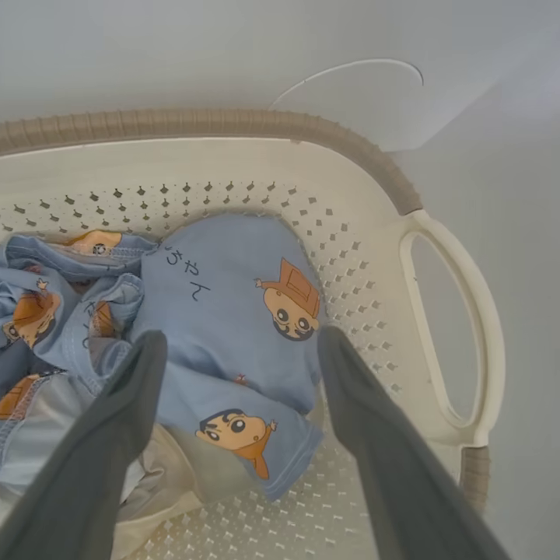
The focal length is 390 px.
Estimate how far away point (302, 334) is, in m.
0.228
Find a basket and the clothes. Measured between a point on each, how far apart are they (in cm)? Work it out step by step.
Basket: pixel (66, 128), depth ~ 16.7 cm
Clothes: pixel (229, 311), depth ~ 20.7 cm
Offset across the image ~ 10.9 cm
Depth offset = 20.7 - 16.7 = 4.0 cm
Straight-line distance = sqrt(offset across the image**2 + depth offset**2) = sqrt(10.9**2 + 4.0**2) = 11.6 cm
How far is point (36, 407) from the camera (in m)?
0.203
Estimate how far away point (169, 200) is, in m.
0.215
